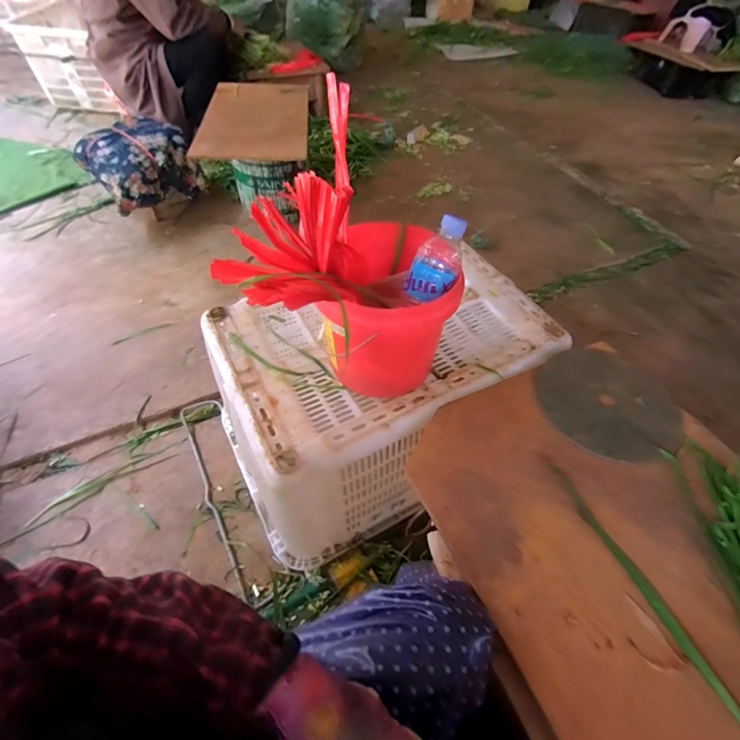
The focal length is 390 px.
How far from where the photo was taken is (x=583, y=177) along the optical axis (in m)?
1.86

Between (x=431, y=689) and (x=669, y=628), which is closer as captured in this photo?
(x=431, y=689)

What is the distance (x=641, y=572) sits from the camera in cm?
46.5

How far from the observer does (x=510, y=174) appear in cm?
184.8

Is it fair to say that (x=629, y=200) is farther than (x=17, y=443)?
Yes

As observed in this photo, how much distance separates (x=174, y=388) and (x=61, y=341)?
40.7cm

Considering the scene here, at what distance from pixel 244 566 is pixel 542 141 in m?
2.41

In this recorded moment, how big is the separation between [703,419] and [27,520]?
5.267 ft

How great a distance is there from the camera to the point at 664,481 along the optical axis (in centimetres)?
53.3

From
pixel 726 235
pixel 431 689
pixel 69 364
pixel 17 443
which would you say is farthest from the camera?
pixel 726 235

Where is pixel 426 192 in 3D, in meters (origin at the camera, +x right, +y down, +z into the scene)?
(0.245, -0.775, 1.720)

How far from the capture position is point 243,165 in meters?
1.36

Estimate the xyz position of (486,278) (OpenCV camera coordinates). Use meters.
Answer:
(0.236, -0.185, 0.801)

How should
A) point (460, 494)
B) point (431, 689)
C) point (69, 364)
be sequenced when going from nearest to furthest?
point (431, 689)
point (460, 494)
point (69, 364)

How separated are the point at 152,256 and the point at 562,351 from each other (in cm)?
140.6

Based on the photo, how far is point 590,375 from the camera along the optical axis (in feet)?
2.10

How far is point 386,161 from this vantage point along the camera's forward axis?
1.87m

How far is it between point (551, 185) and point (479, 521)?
1.78m

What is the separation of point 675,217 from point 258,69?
2020 millimetres

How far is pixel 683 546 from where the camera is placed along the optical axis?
1.588 feet

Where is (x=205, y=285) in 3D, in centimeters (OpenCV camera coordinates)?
(-53.5, -27.7, 128.7)

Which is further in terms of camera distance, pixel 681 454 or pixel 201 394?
pixel 201 394

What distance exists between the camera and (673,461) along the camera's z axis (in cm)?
55.1
